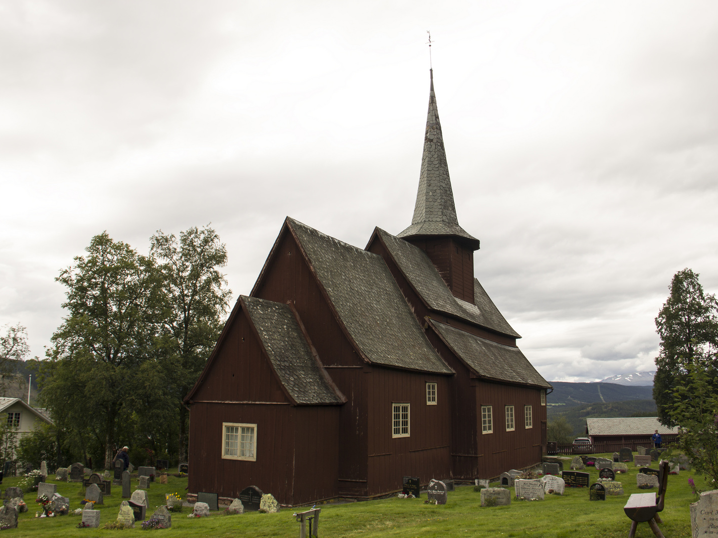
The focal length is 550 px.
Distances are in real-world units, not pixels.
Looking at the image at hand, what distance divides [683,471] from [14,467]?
114 ft

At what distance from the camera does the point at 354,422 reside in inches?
679

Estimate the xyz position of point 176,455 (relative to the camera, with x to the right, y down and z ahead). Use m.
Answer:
(-12.22, 12.50, 36.79)

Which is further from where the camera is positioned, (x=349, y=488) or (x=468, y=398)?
(x=468, y=398)

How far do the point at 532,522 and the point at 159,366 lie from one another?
23.1 meters

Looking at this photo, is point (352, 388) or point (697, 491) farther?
point (352, 388)

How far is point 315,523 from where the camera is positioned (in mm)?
10408

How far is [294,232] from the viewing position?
63.5ft

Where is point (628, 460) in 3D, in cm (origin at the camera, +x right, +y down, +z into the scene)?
(1544, 1101, 3117)

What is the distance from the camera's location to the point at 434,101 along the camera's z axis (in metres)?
32.2

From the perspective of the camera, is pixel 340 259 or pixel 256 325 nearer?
pixel 256 325

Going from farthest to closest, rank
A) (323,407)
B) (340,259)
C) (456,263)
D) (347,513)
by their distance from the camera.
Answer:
(456,263) → (340,259) → (323,407) → (347,513)

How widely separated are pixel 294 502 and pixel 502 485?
28.7 feet

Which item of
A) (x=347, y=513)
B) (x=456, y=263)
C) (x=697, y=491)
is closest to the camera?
(x=697, y=491)

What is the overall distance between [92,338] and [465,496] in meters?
21.9

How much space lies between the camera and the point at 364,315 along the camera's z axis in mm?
19577

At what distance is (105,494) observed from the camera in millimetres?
19616

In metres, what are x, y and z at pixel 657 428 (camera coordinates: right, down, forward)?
(31.01, 16.58, 56.31)

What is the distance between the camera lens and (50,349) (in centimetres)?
2948

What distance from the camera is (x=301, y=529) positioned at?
32.7ft

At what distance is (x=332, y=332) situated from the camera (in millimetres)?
18151

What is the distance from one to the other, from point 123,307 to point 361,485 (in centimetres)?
2048

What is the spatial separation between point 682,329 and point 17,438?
5006 centimetres
